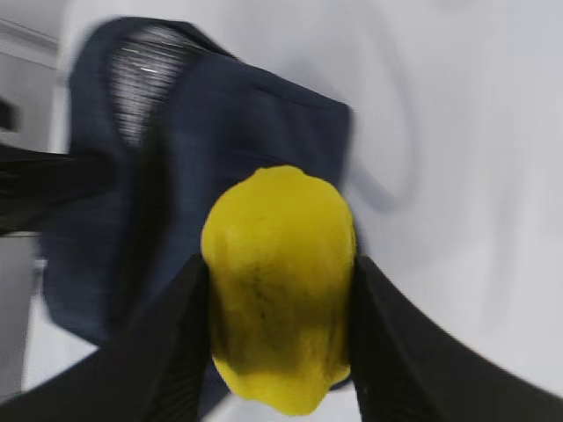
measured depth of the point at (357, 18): 38 centimeters.
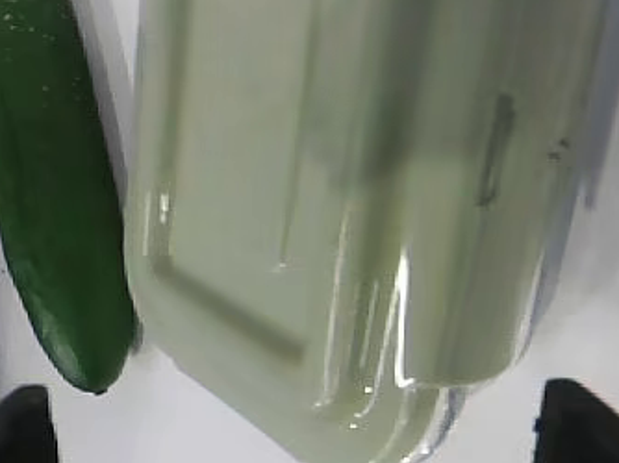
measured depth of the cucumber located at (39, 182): 32 centimeters.
